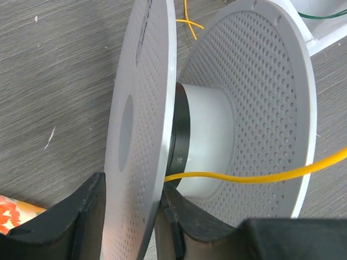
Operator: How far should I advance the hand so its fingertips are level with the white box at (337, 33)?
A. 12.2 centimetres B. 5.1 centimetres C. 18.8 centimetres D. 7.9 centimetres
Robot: C.
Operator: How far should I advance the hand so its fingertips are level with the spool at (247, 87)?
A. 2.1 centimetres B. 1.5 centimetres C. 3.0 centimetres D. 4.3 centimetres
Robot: D.
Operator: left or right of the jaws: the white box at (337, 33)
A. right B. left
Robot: A.
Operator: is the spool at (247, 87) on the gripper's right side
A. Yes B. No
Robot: A.
